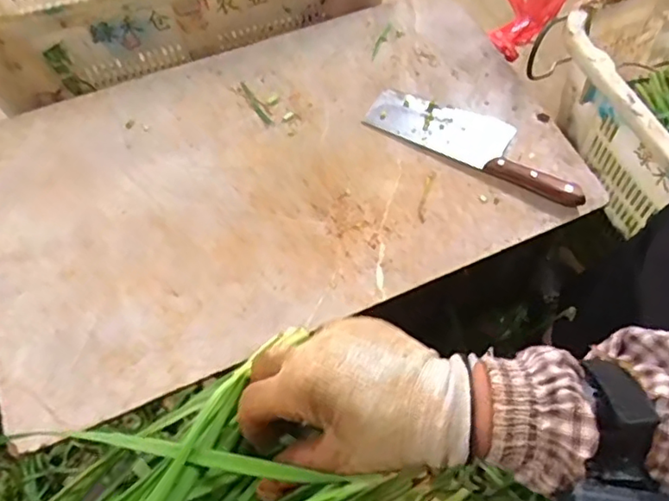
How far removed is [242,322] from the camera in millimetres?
623

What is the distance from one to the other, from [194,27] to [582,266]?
0.704 m

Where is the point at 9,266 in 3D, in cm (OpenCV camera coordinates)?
(-34.3, 1.7, 66.9)

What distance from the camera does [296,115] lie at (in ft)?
2.437

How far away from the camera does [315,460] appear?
31.9cm

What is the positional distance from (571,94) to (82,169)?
64.1 centimetres

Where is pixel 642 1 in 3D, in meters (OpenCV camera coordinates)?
(0.426, -0.346, 0.763)

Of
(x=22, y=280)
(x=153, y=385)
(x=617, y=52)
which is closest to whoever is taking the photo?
(x=153, y=385)

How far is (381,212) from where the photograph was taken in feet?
2.192

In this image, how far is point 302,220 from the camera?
2.200 ft

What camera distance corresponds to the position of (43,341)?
0.625 meters

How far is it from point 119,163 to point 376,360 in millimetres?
520

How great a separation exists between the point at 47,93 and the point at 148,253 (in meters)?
0.391

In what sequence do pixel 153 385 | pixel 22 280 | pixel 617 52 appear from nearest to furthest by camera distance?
1. pixel 153 385
2. pixel 22 280
3. pixel 617 52

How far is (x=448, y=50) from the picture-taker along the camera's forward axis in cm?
78.2

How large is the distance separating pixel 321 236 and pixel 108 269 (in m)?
0.226

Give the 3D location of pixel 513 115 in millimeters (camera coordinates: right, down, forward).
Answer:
(229, -173, 726)

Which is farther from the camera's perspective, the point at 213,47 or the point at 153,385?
the point at 213,47

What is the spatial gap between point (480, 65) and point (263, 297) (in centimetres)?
42.6

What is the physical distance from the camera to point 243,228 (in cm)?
67.3

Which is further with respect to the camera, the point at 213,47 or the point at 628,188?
the point at 213,47

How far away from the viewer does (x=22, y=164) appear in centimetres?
72.7

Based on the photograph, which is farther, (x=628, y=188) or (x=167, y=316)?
(x=628, y=188)
